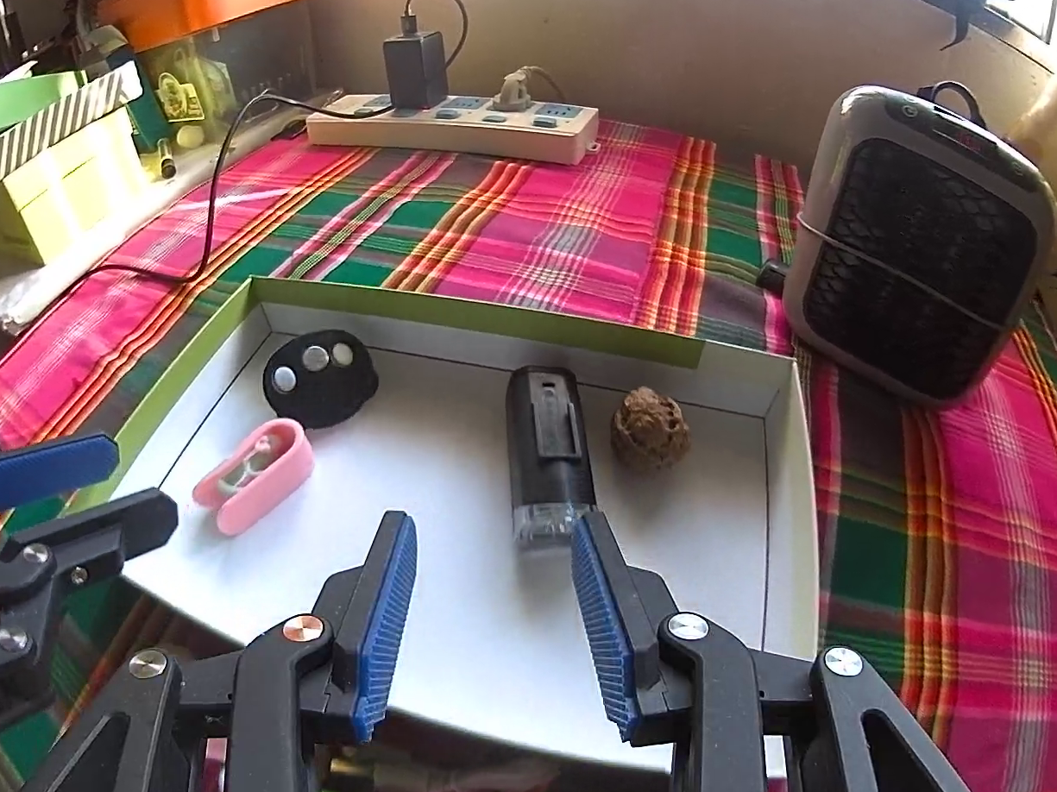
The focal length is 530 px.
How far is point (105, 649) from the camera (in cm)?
14.6
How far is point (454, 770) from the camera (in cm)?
12.0
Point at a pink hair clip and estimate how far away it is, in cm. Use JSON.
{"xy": [274, 459], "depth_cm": 18.8}
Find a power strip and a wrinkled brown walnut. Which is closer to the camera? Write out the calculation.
Power strip: at (547, 131), depth ≈ 35.4 cm
Wrinkled brown walnut: at (648, 424), depth ≈ 17.2 cm
Comparison: 17.2 < 35.4
Closer to the camera: wrinkled brown walnut
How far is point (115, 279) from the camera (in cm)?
30.9
